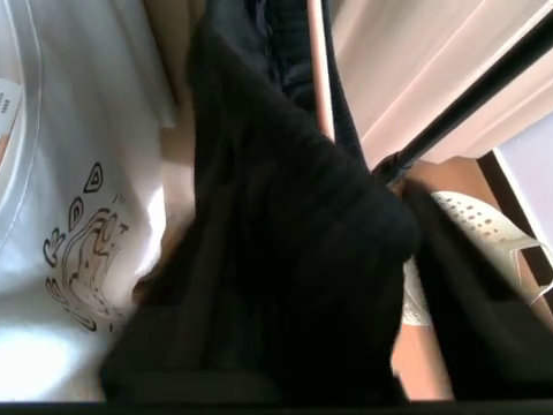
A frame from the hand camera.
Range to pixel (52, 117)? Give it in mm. 278
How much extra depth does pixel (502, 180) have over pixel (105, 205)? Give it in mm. 1000
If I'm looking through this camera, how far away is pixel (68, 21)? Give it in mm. 279
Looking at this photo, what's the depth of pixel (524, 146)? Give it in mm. 1305
